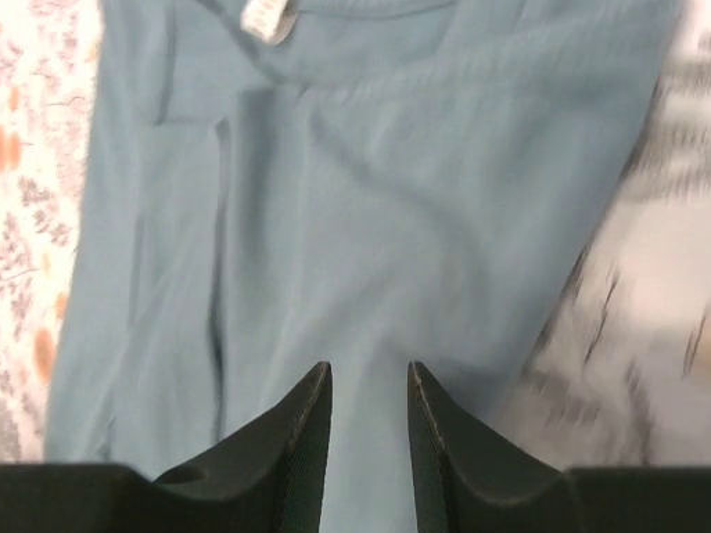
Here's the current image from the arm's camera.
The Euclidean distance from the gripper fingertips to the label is 14.6 centimeters.
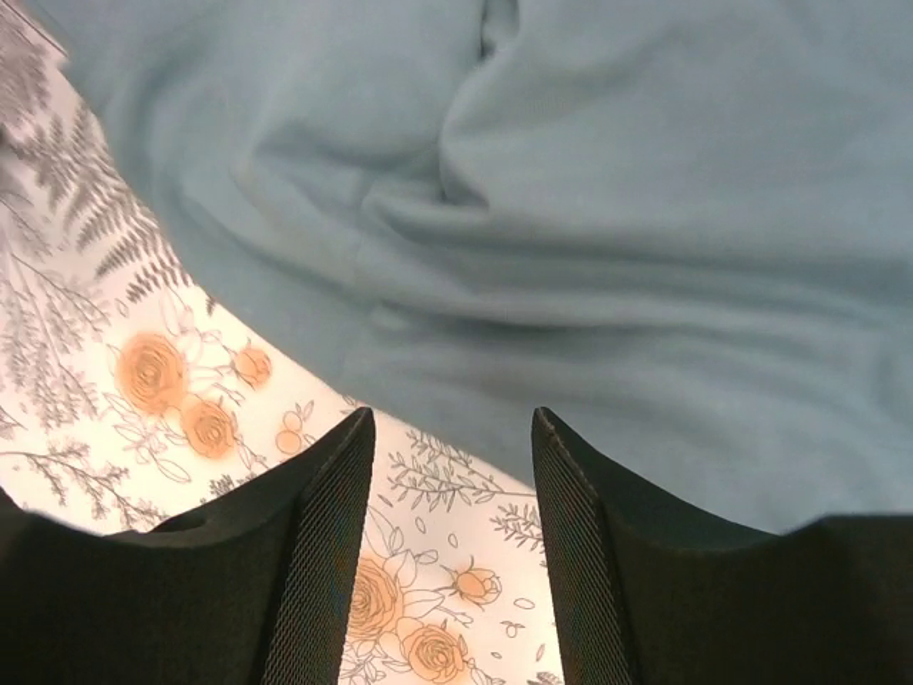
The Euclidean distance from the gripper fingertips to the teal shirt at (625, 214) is 9.9 centimeters.
